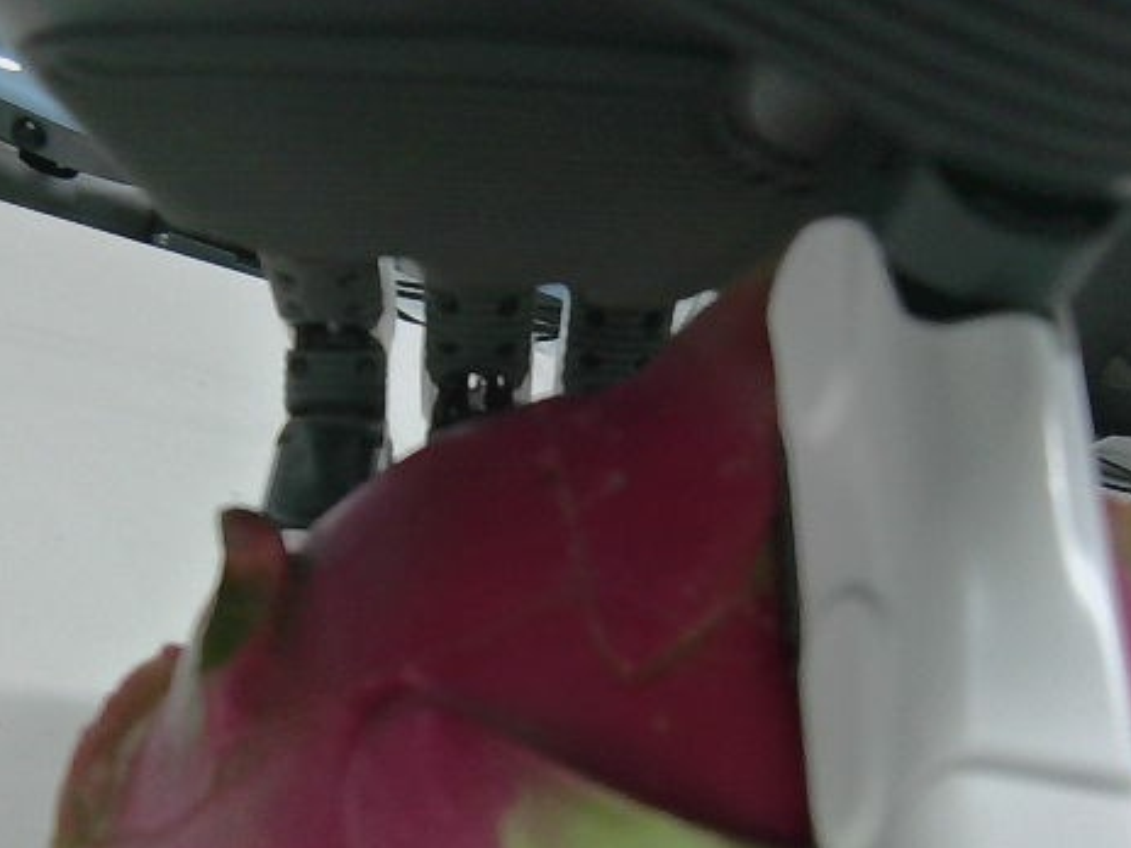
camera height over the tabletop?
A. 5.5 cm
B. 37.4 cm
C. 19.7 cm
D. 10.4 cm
C

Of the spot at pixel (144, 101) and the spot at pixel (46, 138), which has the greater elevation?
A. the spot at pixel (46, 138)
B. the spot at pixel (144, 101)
B

